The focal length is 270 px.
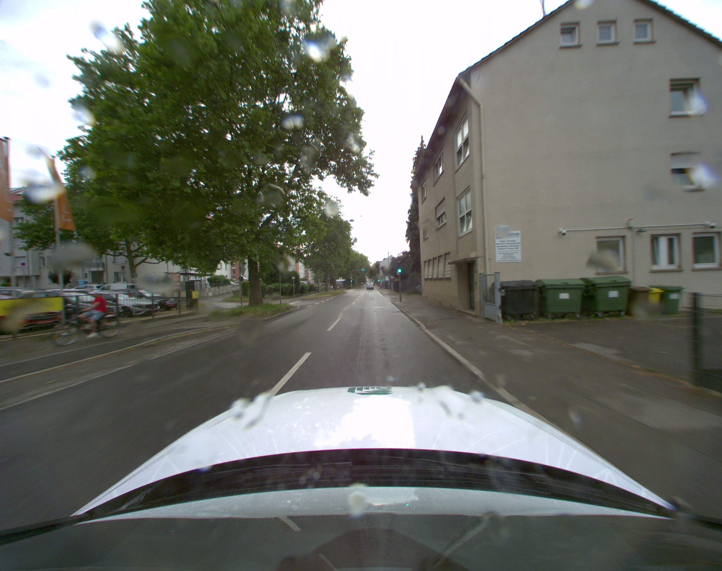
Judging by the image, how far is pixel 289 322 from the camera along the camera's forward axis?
11404 mm

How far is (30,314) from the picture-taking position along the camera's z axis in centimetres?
1034

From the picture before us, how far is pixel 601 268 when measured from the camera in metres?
10.7

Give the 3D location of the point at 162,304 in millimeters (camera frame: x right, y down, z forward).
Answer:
(-11636, 1183, 15430)

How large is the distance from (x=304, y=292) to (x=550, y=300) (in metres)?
42.4

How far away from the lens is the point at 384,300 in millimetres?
25441

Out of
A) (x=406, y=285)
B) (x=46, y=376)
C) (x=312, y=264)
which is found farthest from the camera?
(x=312, y=264)

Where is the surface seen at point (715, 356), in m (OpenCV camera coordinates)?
(4.49, 0.92, 3.48)

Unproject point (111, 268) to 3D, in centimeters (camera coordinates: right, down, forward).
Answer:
(-3472, -204, 3677)

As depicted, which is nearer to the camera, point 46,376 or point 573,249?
point 46,376

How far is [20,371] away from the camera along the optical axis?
551 centimetres

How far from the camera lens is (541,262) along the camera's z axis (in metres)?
10.6

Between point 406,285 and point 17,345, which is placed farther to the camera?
point 406,285

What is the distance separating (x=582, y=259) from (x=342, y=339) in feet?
32.5

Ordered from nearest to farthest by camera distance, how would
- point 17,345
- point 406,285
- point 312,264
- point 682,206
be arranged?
point 17,345
point 682,206
point 406,285
point 312,264

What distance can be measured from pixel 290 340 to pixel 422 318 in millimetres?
5722

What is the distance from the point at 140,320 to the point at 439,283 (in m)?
16.5

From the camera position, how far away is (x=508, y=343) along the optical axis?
256 inches

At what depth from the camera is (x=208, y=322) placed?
12421mm

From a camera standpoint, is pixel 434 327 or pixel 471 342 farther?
pixel 434 327

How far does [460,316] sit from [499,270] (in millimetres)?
2394

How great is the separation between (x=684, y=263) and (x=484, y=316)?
26.3 feet

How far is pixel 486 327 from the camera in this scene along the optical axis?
8.85 m
